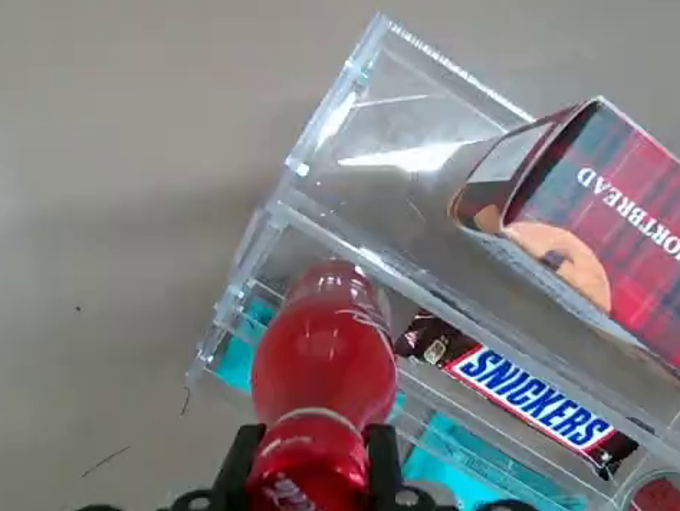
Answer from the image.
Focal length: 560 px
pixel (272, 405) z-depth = 16.1 centimeters
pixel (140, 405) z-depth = 39.1 centimeters
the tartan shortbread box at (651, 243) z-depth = 13.4 centimeters
